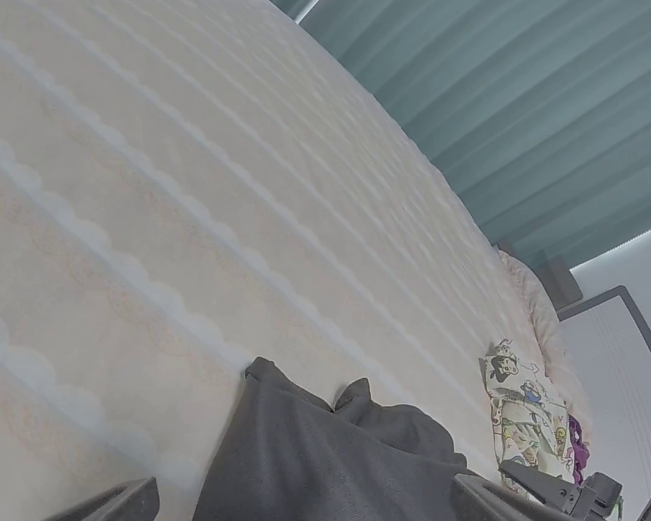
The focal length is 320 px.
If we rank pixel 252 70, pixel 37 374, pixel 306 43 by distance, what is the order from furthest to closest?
1. pixel 306 43
2. pixel 252 70
3. pixel 37 374

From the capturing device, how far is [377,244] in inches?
16.35

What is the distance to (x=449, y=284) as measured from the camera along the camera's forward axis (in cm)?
56.2

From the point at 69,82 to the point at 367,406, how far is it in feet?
1.148

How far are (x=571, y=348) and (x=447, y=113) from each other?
1.171 metres

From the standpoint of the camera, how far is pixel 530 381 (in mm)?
457

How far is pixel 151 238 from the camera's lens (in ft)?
0.610

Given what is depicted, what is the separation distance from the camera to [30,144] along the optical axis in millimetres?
154

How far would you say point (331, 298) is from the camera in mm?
284

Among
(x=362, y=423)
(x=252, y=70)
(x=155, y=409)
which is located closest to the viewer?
(x=155, y=409)

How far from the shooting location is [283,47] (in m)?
0.664

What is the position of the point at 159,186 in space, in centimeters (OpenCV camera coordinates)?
(-11.7, -5.6, 21.3)

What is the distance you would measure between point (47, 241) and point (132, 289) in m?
0.055

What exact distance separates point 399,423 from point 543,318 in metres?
1.045

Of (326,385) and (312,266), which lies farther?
(312,266)

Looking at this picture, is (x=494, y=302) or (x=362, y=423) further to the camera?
(x=494, y=302)

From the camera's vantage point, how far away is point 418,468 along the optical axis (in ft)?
0.640

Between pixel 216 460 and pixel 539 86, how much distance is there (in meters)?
1.647

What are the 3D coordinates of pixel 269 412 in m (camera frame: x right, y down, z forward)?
(-0.031, 0.084, 0.163)

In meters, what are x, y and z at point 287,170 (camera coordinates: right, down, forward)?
(-0.041, -0.099, 0.352)

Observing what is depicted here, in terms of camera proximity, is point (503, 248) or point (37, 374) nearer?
point (37, 374)

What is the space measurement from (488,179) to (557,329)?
78.4 cm

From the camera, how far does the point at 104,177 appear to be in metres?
0.184
